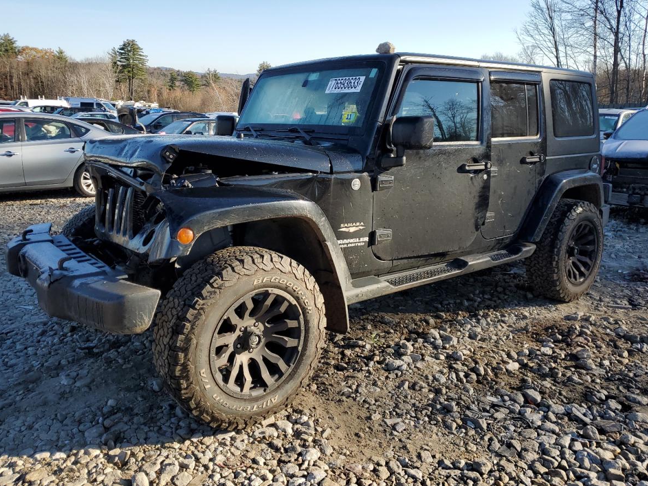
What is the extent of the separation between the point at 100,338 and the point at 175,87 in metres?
65.6

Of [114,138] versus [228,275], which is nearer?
[228,275]

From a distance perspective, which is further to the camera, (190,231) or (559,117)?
(559,117)

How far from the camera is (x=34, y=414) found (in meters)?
2.88

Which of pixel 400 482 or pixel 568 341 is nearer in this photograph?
pixel 400 482

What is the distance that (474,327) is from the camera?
414 cm

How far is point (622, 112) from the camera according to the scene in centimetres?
1146

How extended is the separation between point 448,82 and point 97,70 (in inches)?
2436

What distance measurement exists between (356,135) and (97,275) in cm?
168

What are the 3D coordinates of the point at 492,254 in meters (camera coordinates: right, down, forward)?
(1.30, 0.09, 4.17)

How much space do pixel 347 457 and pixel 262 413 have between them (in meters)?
0.49

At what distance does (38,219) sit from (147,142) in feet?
18.6

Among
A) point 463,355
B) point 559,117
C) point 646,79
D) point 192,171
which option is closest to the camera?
point 192,171

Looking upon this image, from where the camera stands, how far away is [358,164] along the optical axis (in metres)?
3.19

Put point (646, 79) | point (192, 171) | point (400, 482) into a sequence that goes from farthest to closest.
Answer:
point (646, 79)
point (192, 171)
point (400, 482)

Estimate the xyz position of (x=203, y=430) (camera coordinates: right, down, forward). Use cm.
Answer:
(-62, 96, 277)

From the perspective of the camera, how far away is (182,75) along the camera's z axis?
237 feet

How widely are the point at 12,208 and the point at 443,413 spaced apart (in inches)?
311

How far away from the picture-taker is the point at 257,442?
2.69 m

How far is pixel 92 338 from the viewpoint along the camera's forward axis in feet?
12.4

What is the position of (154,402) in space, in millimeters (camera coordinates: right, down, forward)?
(-941, 887, 3004)

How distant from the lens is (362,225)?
3.28 metres

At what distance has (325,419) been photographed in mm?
2898
